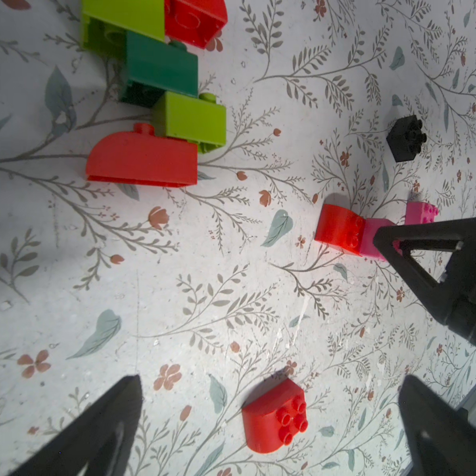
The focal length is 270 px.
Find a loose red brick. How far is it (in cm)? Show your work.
Pixel: (274, 415)
Edges: (246, 439), (305, 400)
Span in the image = sqrt((305 - 246)^2 + (439 - 400)^2) = 71 px
Actual span: about 5.2 cm
Depth = focal length * actual span / span in the image = 270 * 5.2 / 71 = 19.8 cm
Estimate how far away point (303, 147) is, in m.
0.22
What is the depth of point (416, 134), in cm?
28.1
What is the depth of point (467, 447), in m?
0.06
